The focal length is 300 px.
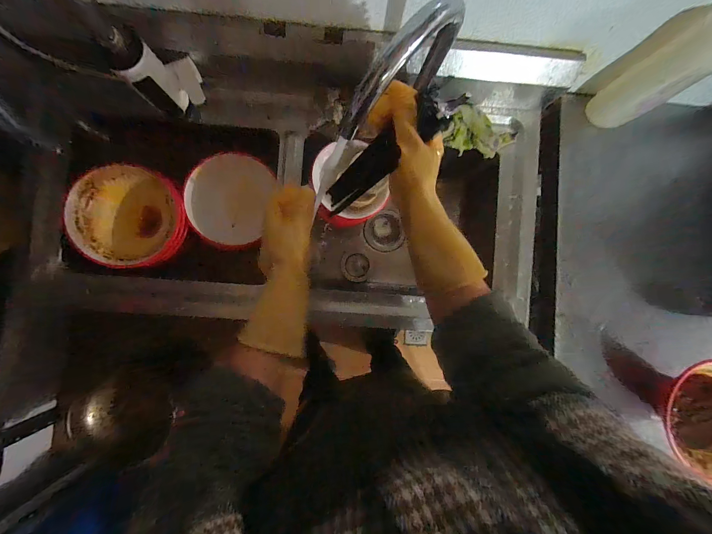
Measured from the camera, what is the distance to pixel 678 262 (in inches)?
26.48

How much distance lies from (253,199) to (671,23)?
0.80 meters

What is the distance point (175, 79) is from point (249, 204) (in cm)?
27.5

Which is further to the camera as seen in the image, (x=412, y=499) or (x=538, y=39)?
(x=538, y=39)

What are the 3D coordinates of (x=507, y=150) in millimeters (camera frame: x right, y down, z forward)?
(313, -241, 623)

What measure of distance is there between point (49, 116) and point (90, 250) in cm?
30.0

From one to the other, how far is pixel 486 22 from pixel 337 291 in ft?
1.88

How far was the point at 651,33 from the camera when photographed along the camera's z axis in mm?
474

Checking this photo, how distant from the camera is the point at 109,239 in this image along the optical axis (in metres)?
0.61

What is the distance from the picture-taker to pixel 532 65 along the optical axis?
530 millimetres

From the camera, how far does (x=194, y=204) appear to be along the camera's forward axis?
64.4 cm

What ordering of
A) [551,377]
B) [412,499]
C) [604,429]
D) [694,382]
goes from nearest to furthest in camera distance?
[412,499]
[604,429]
[551,377]
[694,382]

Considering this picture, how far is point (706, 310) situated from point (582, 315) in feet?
1.01

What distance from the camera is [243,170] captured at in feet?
2.33

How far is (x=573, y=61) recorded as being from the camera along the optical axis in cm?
52.0

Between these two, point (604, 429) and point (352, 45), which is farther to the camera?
point (352, 45)

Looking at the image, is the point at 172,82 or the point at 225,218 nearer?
the point at 172,82

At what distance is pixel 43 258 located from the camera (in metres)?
0.61

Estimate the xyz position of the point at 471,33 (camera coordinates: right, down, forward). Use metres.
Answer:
(0.194, -0.390, 0.505)

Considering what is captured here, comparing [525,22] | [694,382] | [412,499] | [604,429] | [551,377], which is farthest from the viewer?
[694,382]

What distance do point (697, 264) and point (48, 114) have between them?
1382 mm

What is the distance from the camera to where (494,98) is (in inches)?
22.88

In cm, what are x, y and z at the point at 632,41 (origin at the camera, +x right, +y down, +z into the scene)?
(44.3, -36.1, 48.4)
